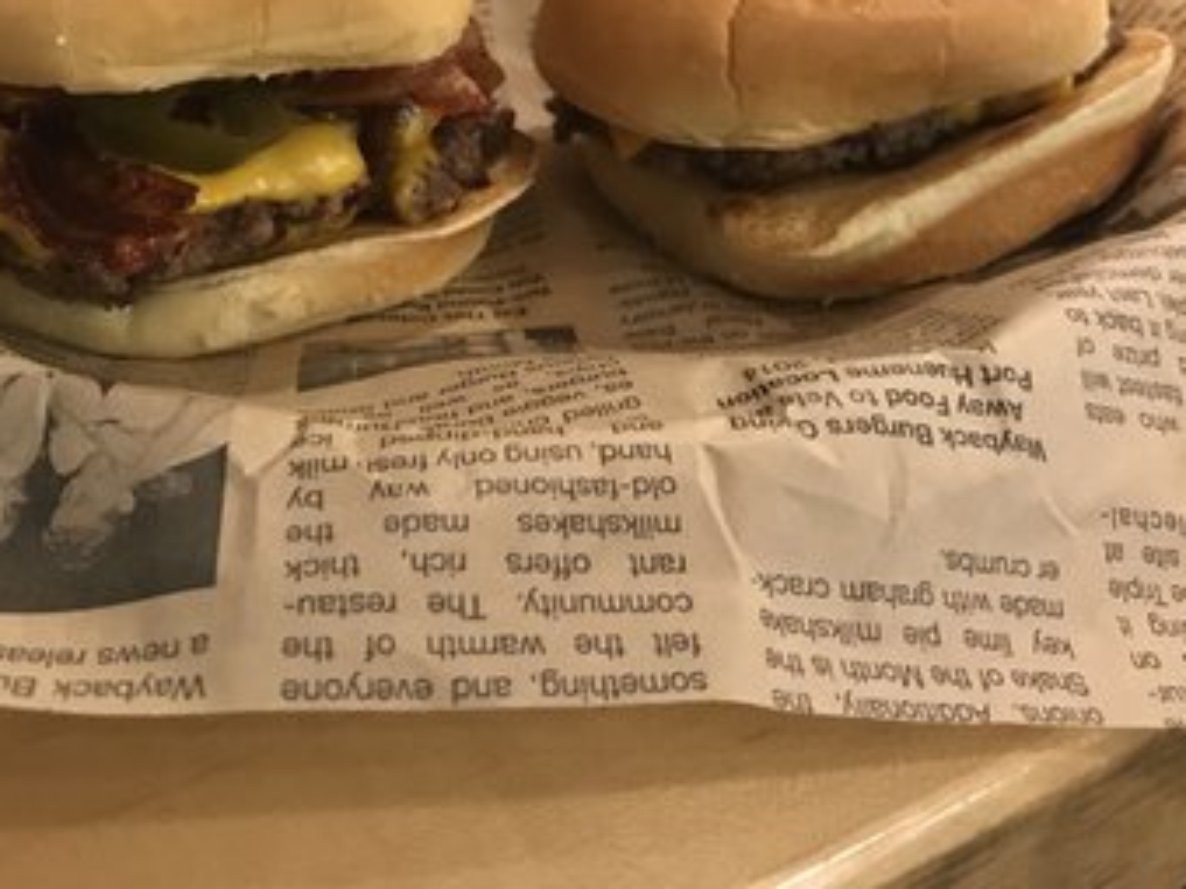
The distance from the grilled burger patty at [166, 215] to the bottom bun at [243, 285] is 1.7 centimeters.
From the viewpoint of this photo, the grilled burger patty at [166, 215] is 47.0 centimeters away.
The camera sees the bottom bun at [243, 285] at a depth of 47.3 centimeters.
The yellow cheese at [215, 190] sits 47.5 centimeters from the camera.
